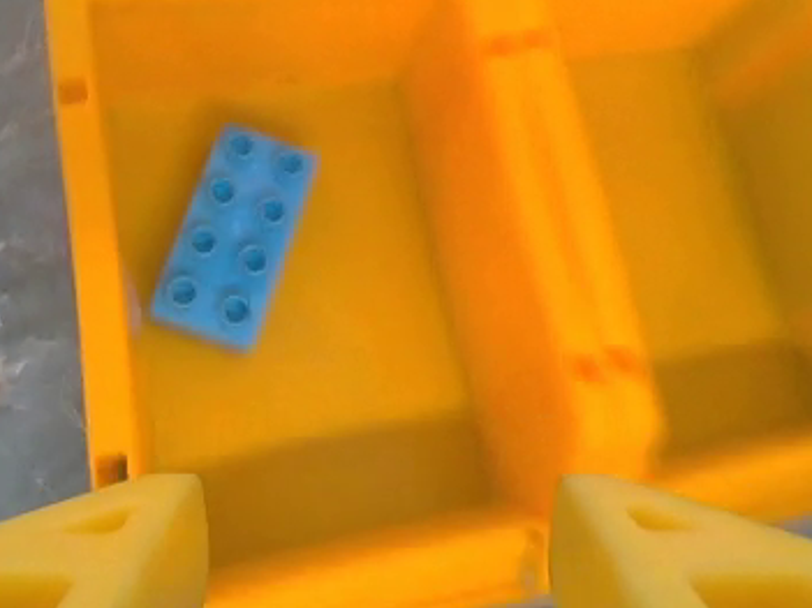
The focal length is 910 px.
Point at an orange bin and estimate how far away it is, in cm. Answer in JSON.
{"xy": [380, 454], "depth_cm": 28.0}
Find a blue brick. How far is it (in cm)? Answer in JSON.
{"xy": [220, 276], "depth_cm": 26.7}
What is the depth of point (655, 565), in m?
0.070
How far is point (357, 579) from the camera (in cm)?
22.8
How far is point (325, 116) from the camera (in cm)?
31.1
